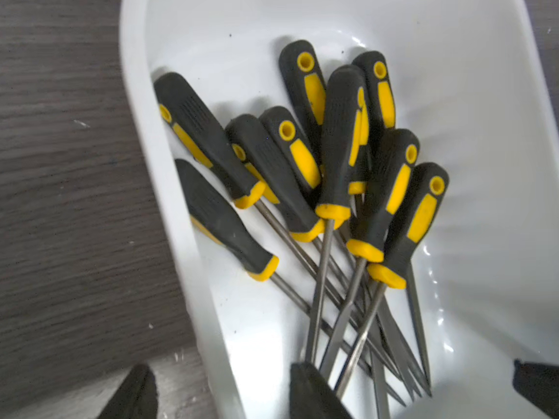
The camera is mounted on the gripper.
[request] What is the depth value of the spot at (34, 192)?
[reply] 10.8 cm.
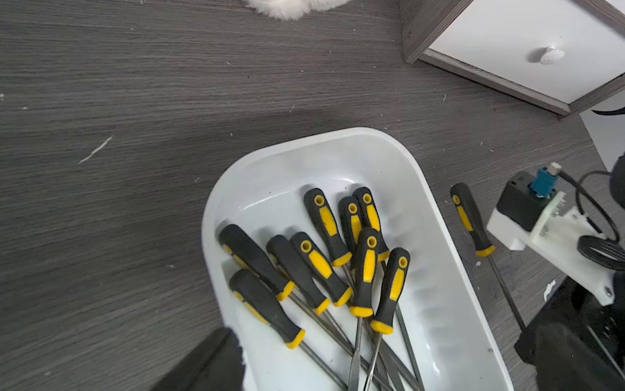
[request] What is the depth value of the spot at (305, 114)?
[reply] 32.3 cm.
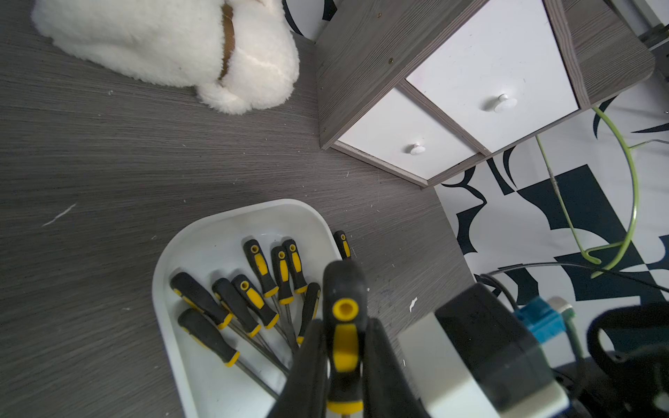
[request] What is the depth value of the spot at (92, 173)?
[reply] 20.4 cm.
